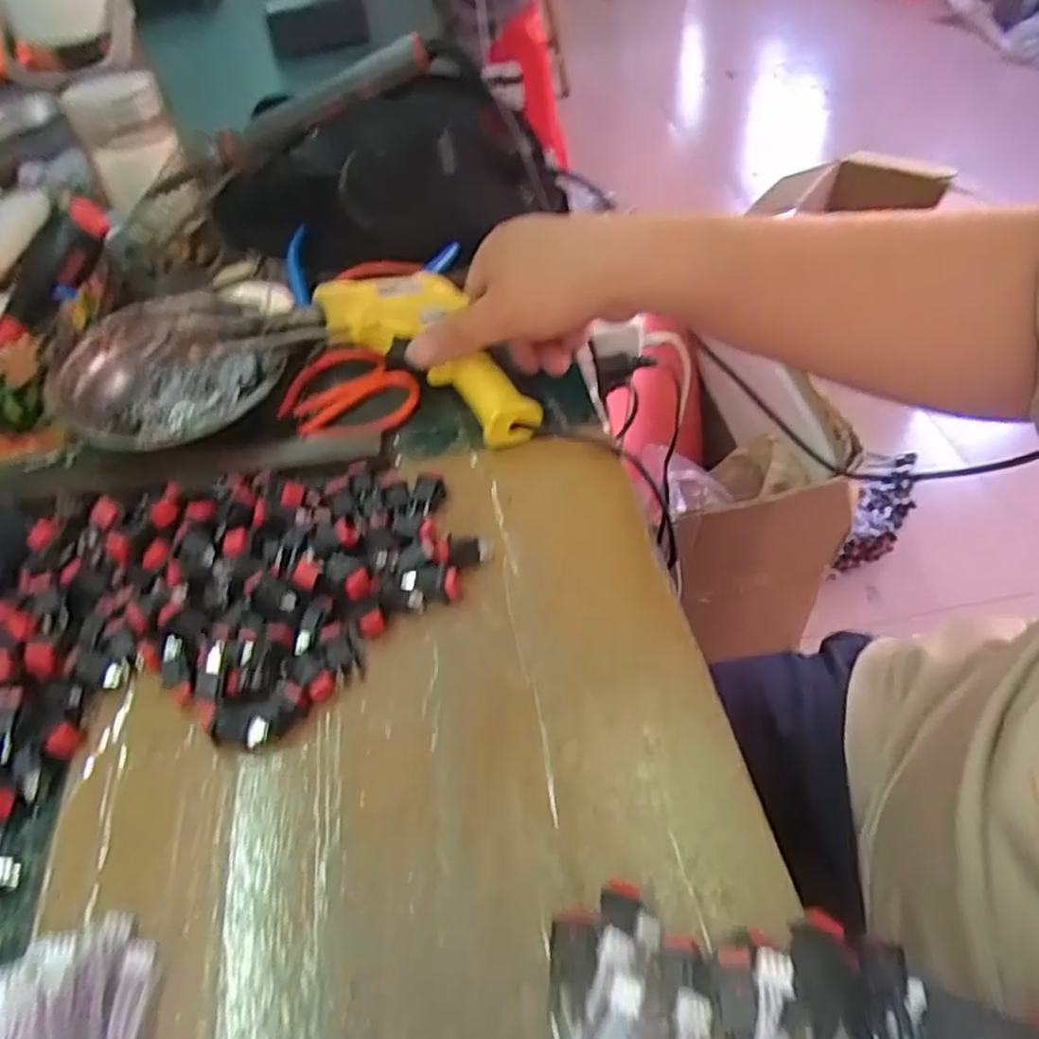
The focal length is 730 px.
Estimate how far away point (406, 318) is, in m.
0.406
